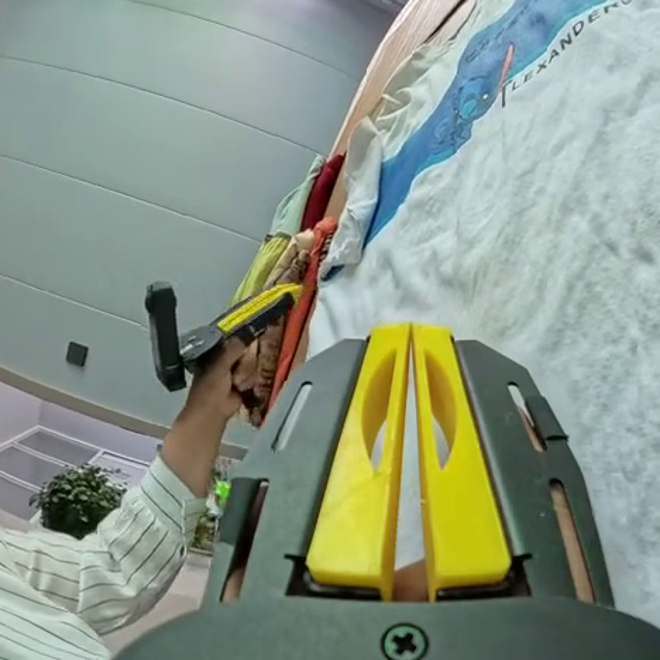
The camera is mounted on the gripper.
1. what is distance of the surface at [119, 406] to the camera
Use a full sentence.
From the lens, the surface at [119, 406] is about 206.5 cm away.
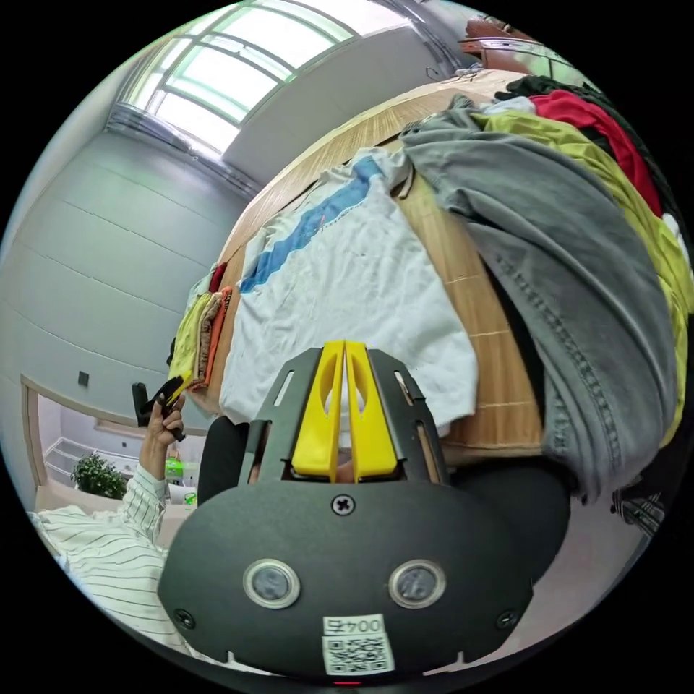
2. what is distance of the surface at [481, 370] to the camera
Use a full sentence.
From the lens, the surface at [481, 370] is about 18.8 cm away.
